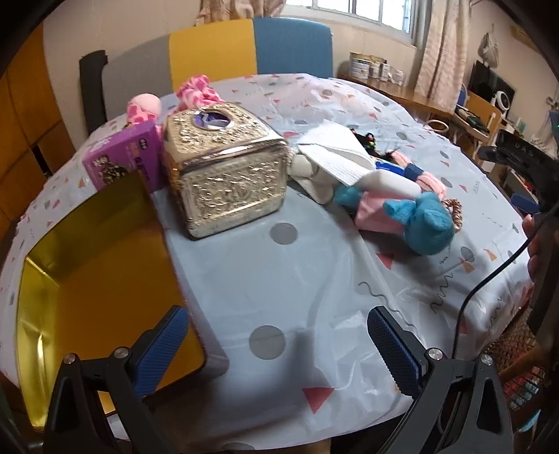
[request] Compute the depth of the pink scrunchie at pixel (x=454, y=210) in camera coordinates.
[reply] Roughly 26.4 centimeters.
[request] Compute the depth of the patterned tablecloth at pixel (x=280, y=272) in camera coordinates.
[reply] Roughly 21.5 centimeters.
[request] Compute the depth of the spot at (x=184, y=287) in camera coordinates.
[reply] Roughly 19.8 centimeters.
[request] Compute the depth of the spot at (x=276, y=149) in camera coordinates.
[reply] Roughly 19.6 centimeters.
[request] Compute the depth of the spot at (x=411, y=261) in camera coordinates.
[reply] Roughly 22.3 centimeters.
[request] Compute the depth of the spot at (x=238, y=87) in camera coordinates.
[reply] Roughly 62.0 centimeters.
